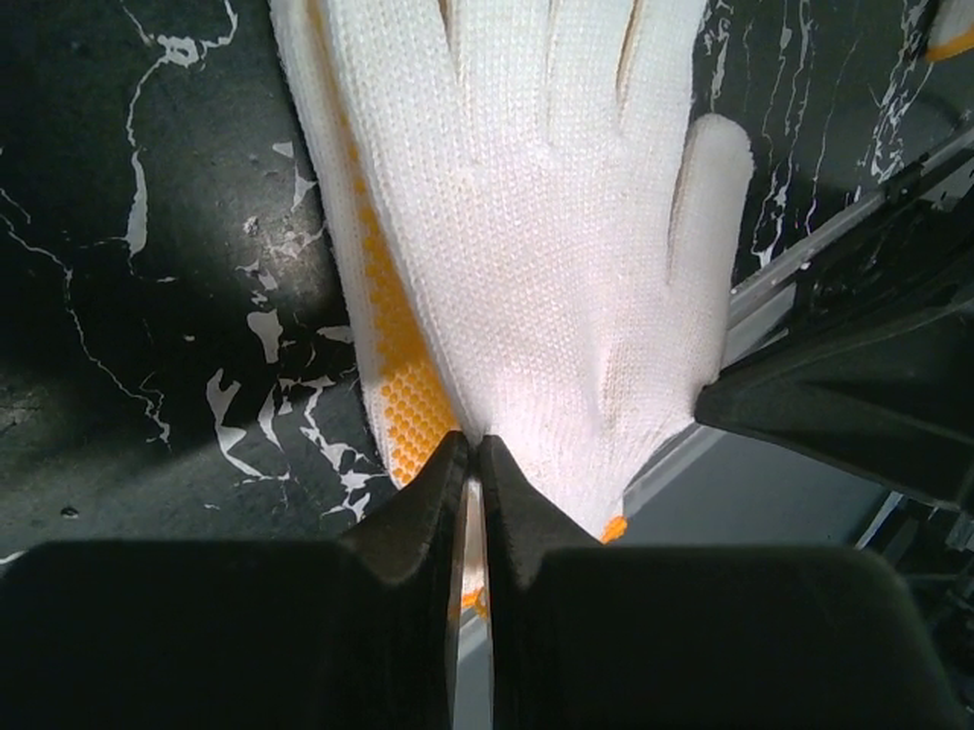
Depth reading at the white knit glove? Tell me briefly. Maybe 15.4 centimetres.
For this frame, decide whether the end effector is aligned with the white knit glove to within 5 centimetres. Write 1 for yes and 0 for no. 1
